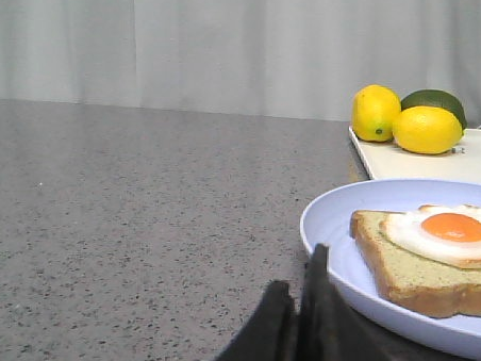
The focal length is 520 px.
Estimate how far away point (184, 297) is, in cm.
30.0
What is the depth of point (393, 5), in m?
0.729
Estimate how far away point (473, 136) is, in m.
0.722
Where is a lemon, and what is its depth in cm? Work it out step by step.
Pixel: (376, 107)
Edges: (371, 141), (380, 85)
Apparent size = sqrt((380 - 371)^2 + (141 - 85)^2) = 57 px
Actual size: about 7.3 cm
Distance = focal length * actual size / apparent size = 520 * 7.3 / 57 = 66.6 cm
